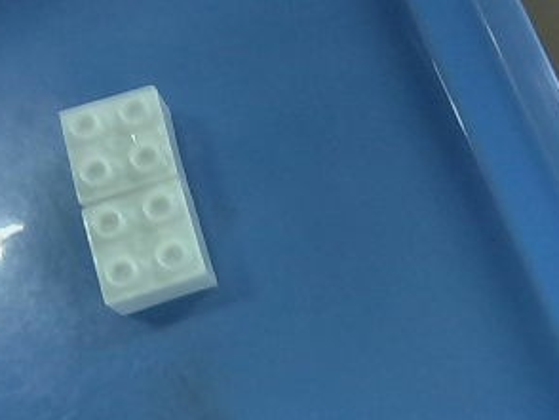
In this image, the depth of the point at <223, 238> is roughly 11.3 in.
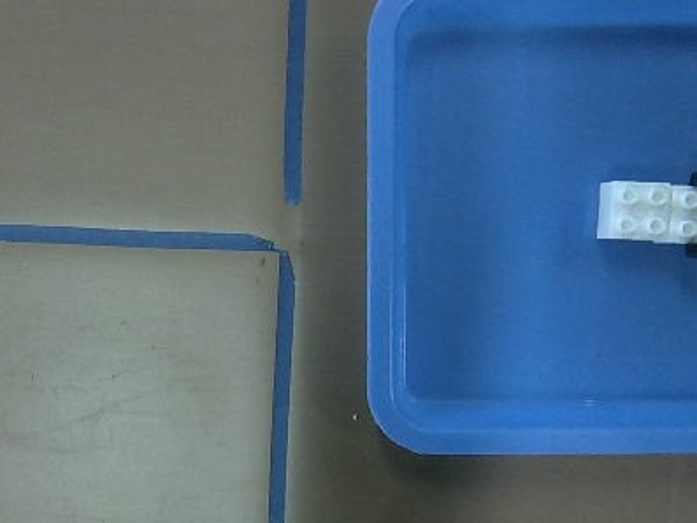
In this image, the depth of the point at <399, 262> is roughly 19.0 in.
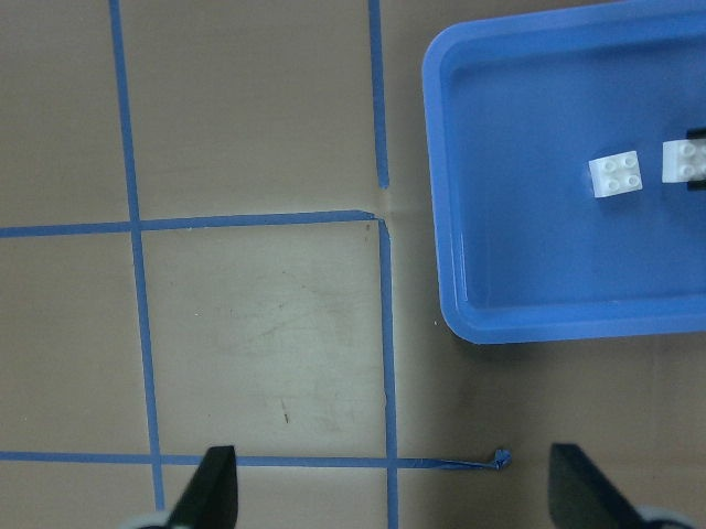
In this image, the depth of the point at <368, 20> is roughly 17.6 in.
